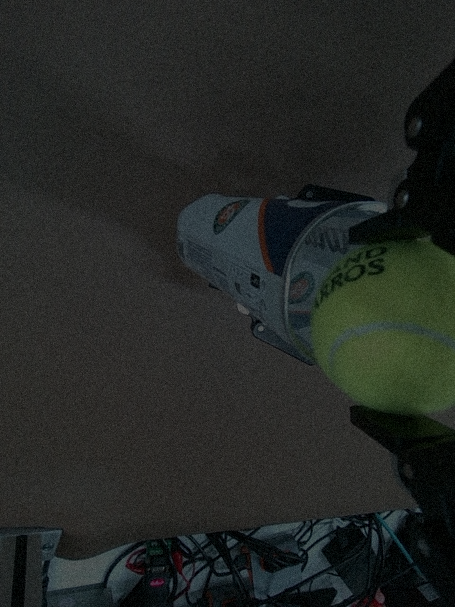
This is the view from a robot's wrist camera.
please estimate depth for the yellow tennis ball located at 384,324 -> approx. 119 millimetres
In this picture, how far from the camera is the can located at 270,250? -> approx. 173 millimetres
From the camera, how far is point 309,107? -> approx. 347 millimetres
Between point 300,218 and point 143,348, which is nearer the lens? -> point 300,218
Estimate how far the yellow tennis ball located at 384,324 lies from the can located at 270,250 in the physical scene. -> approx. 70 millimetres
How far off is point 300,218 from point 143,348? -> approx. 241 millimetres
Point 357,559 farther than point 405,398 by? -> approx. 554 millimetres
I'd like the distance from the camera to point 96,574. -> approx. 452 millimetres
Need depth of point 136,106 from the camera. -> approx. 288 millimetres
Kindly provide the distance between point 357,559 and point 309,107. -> approx. 763 millimetres
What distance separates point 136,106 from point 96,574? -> approx. 528 millimetres
